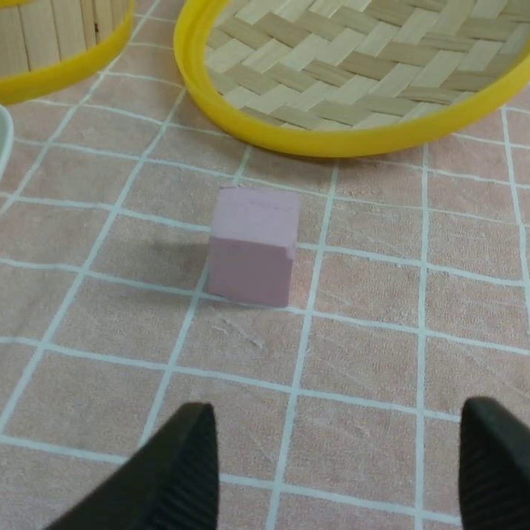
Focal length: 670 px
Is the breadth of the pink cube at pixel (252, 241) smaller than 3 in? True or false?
true
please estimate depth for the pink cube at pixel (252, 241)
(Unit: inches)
Estimated at 10.2 in.
